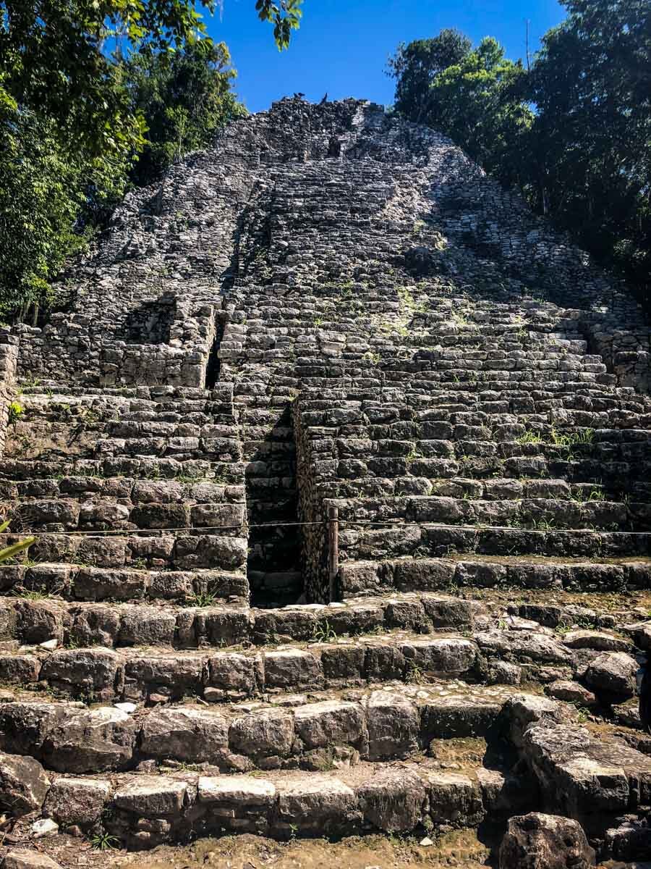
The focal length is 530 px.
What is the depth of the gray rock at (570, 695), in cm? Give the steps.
Edge pixels: (545, 687), (596, 703)
Real size ≈ 33.4 cm
Apparent size = √((596 − 545)² + (703 − 687)²) = 53 px
Distance from the camera = focal length × real size / apparent size = 530 × 33.4 / 53 = 334.0 cm
